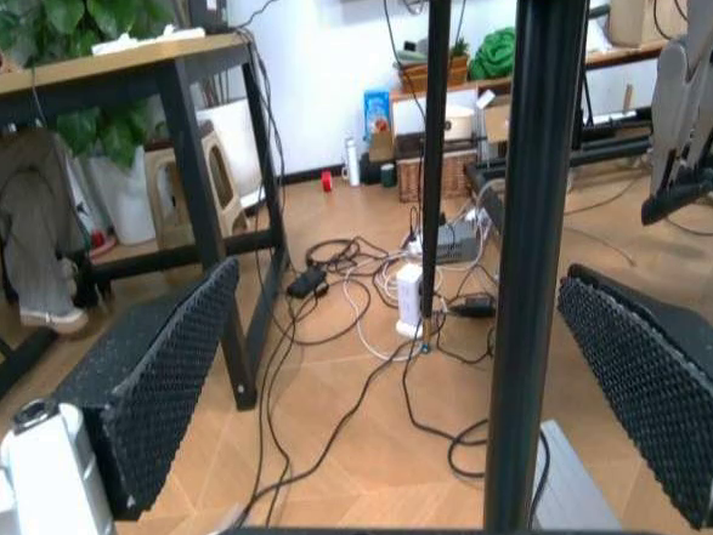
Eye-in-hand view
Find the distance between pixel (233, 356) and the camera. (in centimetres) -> 103
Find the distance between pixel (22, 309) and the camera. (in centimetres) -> 147
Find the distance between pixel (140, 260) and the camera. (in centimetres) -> 171
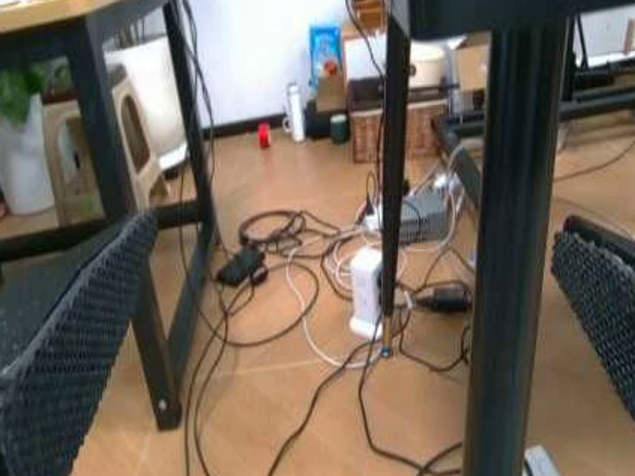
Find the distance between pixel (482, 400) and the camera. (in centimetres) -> 36
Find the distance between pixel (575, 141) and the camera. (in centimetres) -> 196
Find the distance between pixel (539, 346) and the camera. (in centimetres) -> 115
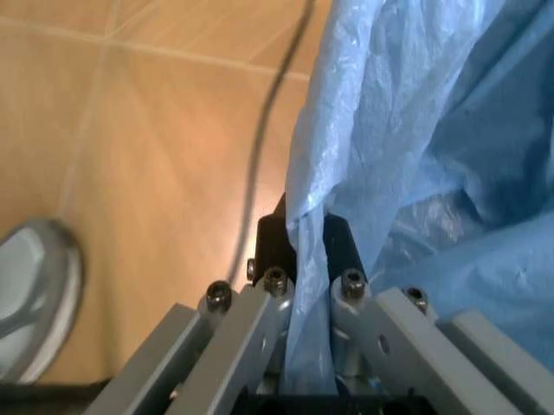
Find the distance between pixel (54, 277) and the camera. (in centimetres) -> 29
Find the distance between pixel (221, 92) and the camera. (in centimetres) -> 36
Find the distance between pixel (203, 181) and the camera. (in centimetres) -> 34
